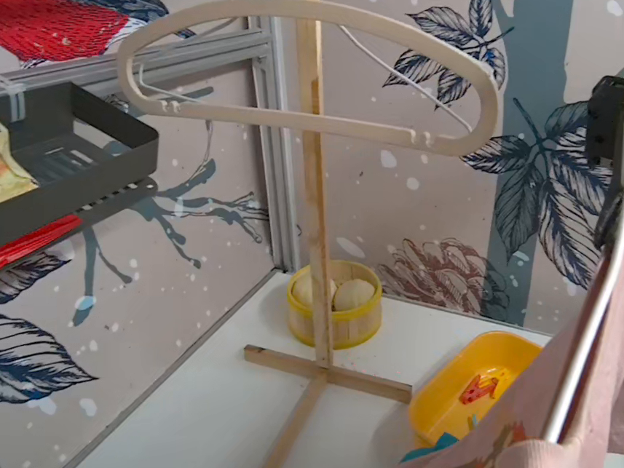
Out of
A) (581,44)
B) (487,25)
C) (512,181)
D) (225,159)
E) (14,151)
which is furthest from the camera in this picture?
(225,159)

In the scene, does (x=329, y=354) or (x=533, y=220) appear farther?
(x=533, y=220)

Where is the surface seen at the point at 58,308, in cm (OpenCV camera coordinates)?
(-31.0, 9.1, 69.0)

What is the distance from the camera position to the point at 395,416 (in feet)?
2.21

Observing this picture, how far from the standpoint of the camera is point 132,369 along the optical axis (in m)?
0.79

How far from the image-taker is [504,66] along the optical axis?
0.73 metres

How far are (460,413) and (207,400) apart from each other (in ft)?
1.19

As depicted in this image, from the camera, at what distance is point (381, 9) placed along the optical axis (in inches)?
31.11

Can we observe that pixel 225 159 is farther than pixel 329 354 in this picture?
Yes

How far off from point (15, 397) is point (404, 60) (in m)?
0.69

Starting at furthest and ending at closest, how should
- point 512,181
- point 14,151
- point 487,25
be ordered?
point 512,181 > point 487,25 > point 14,151

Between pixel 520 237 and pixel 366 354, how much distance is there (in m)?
0.34

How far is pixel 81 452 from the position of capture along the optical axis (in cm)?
70.9

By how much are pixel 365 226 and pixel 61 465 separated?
58.9 centimetres

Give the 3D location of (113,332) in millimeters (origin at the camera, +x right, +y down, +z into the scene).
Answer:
(-272, 135, 762)

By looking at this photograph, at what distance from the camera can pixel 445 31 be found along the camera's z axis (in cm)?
75.3

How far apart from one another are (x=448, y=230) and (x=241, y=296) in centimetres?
42.1

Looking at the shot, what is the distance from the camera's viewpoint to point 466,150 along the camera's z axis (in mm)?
414

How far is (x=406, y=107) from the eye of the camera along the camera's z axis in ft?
2.74

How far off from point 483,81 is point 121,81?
40.0 cm

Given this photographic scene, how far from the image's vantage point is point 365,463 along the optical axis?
0.61m

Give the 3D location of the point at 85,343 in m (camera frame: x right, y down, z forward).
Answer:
(-0.294, 0.141, 0.727)

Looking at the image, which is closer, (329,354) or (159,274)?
(329,354)
